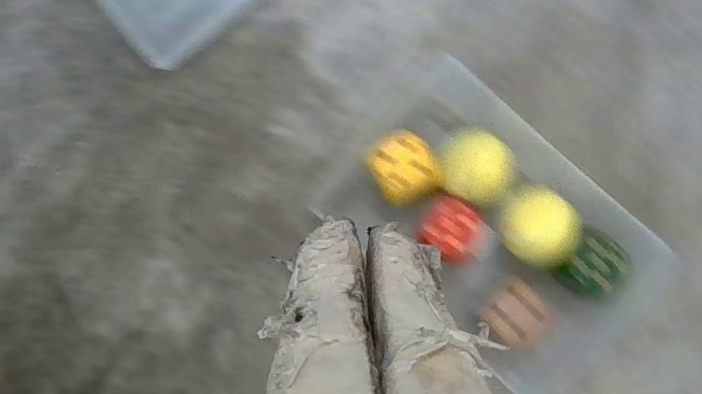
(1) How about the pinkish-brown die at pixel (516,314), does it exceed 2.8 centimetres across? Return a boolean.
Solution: true
